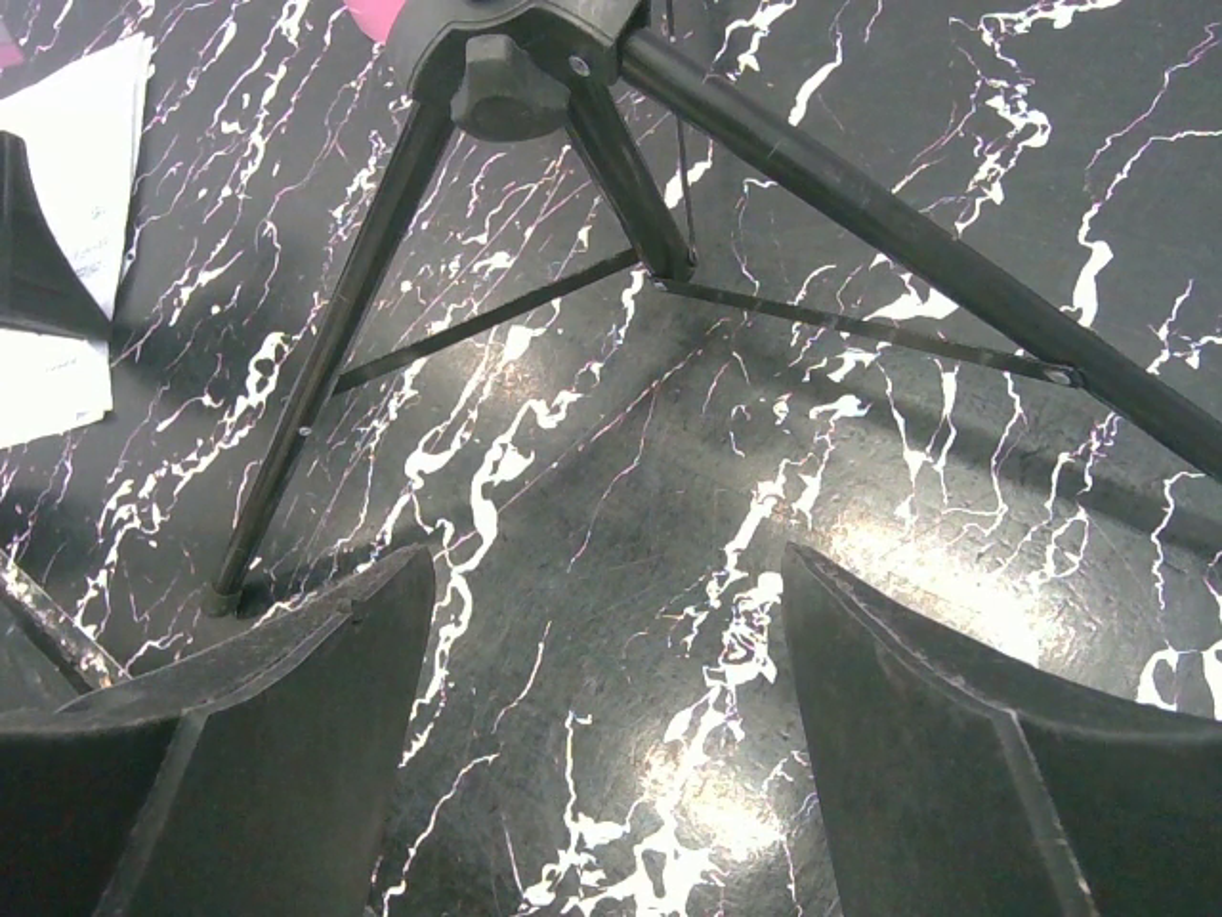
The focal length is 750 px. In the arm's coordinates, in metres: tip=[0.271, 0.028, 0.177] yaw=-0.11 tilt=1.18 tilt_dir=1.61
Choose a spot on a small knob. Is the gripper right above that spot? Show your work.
Small knob: pixel (506, 100)
Spot straight below the gripper: (745, 627)
Gap right in the picture ≈ -0.017 m
Gap up in the picture ≈ 0.102 m
Picture right, in the arm's axes = (cos(yaw), sin(yaw)) = (cos(-0.11), sin(-0.11)) = (0.994, -0.110)
Picture up, in the arm's axes = (-sin(yaw), cos(yaw)) = (0.110, 0.994)
Move = gap right × picture right + gap up × picture up = -0.017 × (0.994, -0.110) + 0.102 × (0.110, 0.994) = (-0.006, 0.103) m
New position = tip + move = (0.271, 0.028) + (-0.006, 0.103) = (0.265, 0.131) m
Distance to move = √((-0.006)² + 0.103²) = 0.103 m
Lined up (within 0.02 m)? 0.103 ≥ 0.02, so no
